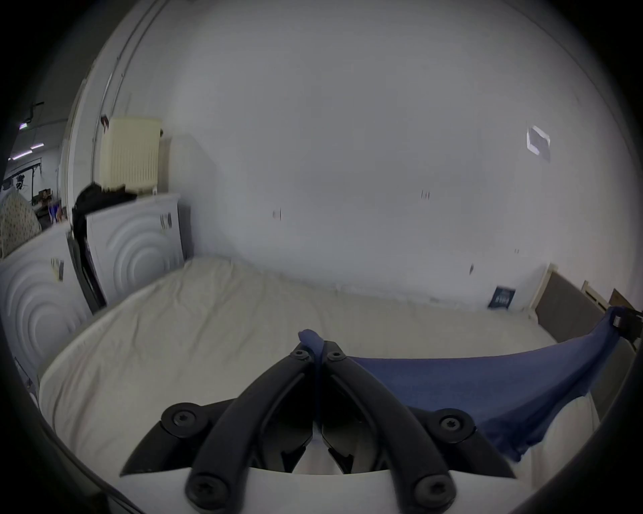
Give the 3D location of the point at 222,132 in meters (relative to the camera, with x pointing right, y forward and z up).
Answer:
(-0.494, 0.727, 0.625)

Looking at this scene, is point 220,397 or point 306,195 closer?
point 220,397

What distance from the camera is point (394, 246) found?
2.661 feet

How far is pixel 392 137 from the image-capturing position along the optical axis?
2.096ft

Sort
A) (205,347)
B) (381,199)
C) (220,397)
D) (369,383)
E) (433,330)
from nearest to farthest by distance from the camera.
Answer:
1. (369,383)
2. (220,397)
3. (205,347)
4. (433,330)
5. (381,199)

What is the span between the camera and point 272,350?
0.436 meters

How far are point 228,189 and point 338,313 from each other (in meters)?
0.769

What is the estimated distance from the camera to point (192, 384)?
0.290m

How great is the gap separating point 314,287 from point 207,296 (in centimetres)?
40.7

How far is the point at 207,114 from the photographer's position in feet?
2.286

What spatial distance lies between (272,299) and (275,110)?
0.794m

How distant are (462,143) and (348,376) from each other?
96.2cm

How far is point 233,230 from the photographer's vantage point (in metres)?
0.910

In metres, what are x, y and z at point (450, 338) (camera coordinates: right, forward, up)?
(0.442, 0.520, -0.278)

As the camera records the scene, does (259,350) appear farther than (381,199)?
No

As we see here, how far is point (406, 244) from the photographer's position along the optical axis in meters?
0.798

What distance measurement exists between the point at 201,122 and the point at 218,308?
961 mm

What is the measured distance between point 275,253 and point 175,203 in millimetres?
658

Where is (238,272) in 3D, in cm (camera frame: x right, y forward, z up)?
(-35.7, 76.4, -6.2)

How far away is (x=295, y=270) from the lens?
3.059 ft

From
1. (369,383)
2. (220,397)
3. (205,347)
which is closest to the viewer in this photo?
(369,383)

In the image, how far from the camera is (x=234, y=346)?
0.423 metres

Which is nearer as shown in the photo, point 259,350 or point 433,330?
point 259,350
